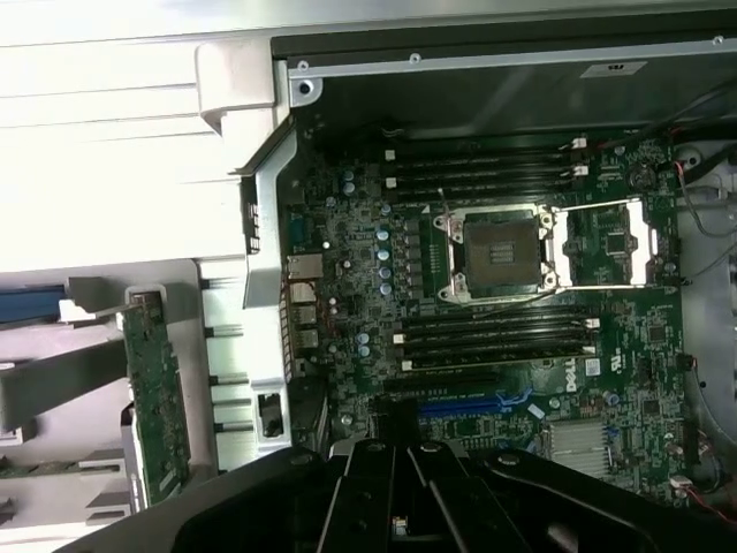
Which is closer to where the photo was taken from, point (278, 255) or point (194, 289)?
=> Point (278, 255), by the look of it.
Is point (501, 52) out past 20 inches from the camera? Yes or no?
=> No
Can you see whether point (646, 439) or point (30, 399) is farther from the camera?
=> I'd go with point (646, 439).
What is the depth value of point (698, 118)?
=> 13.5 inches.
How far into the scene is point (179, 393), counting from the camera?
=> Depth: 13.7 inches.
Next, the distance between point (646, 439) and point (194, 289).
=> Best guess: 15.1 inches.
